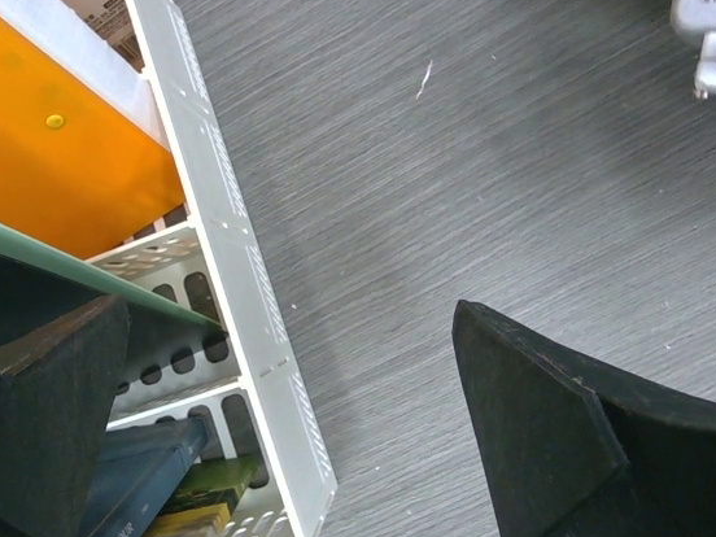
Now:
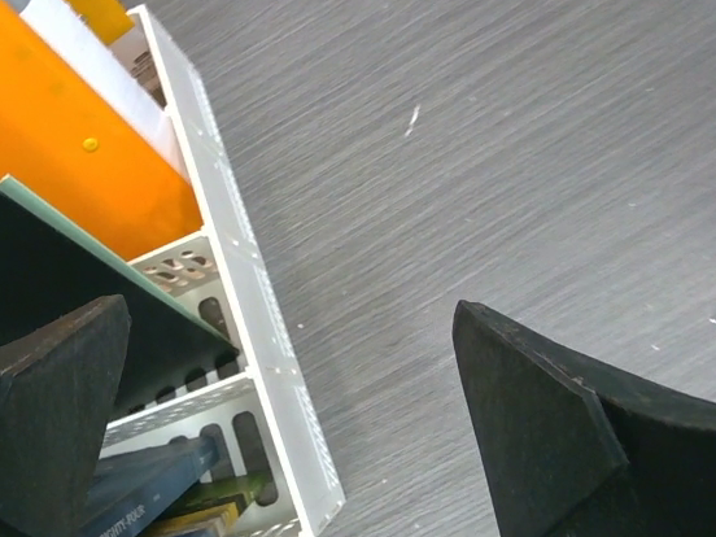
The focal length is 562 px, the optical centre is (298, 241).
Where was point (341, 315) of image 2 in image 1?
[338, 297]
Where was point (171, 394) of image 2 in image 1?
[157, 374]
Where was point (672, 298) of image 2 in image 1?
[691, 295]
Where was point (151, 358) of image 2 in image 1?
[134, 349]
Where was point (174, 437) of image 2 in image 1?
[161, 417]
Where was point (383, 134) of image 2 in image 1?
[390, 94]
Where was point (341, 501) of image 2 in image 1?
[334, 490]
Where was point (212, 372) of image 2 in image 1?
[199, 353]
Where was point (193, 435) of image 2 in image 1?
[181, 416]
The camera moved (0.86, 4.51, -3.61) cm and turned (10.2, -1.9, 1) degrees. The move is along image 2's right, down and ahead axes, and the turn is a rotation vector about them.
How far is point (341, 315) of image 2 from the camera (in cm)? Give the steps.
Same point in image 1: (338, 297)
Lens distortion: small
With the camera's turn undone = (338, 297) rotated by (-10.2, 1.9, -1) degrees = (360, 400)
Disparity in y = 400 - 315 = 85 px
Pixels from centre = 400 - 241 = 159 px
Depth = (focal length × move down - pixels from centre × move ahead) / disparity = (562 × 4.51 - 159 × (-3.61)) / 85 = (2534.62 - (-573.99)) / 85 = 3108.61 / 85 = 36.6 cm
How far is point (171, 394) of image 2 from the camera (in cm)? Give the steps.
Same point in image 1: (157, 374)
Lens distortion: small
With the camera's turn undone = (157, 374) rotated by (-10.2, 1.9, -1) degrees = (172, 486)
Disparity in y = 486 - 394 = 92 px
Pixels from centre = 486 - 241 = 245 px
Depth = (focal length × move down - pixels from centre × move ahead) / disparity = (562 × 4.51 - 245 × (-3.61)) / 92 = (2534.62 - (-884.45)) / 92 = 3419.07 / 92 = 37.2 cm
